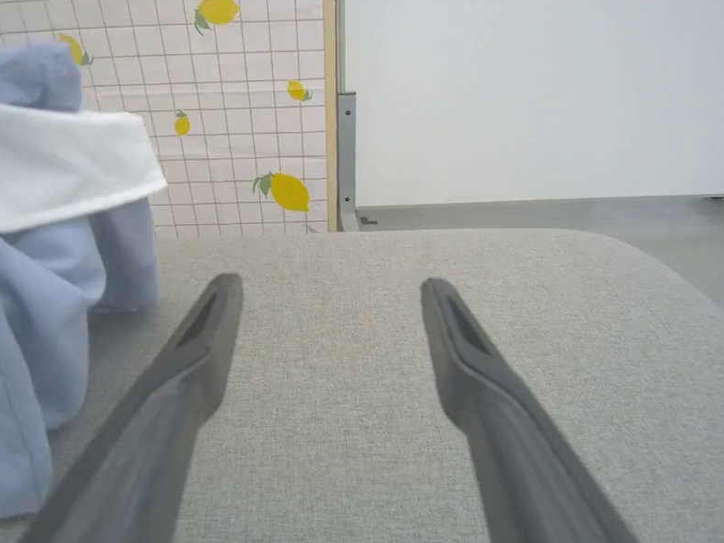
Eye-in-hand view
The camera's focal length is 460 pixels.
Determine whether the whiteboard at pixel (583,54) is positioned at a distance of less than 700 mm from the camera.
no
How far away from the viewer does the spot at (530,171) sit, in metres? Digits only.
1.184
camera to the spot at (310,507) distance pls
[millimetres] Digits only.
228
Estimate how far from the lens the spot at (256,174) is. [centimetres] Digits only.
93.2
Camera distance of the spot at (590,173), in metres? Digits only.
1.205
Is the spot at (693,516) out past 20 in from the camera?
no
